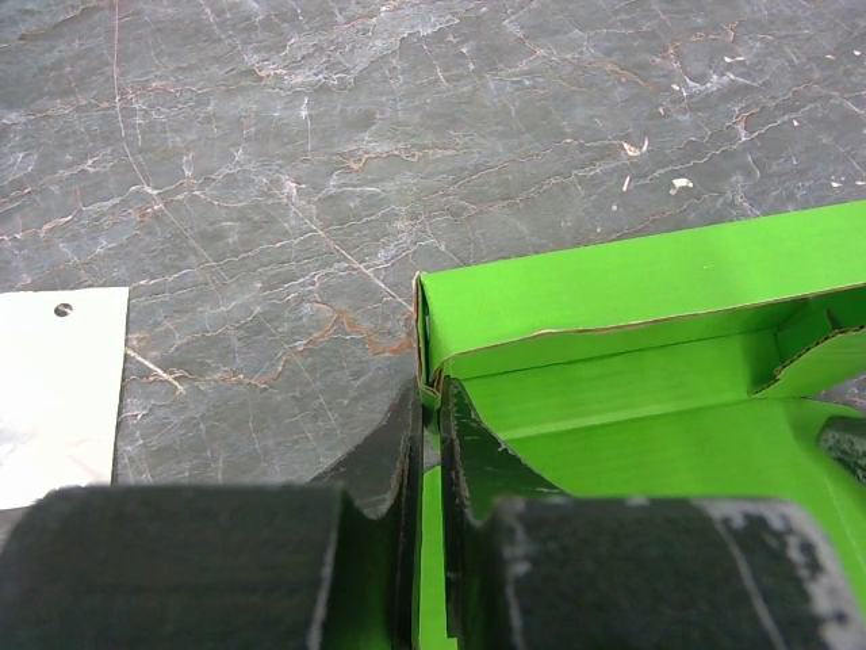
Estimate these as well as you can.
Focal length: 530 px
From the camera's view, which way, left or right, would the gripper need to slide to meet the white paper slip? left
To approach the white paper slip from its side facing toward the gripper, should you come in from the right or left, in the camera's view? right
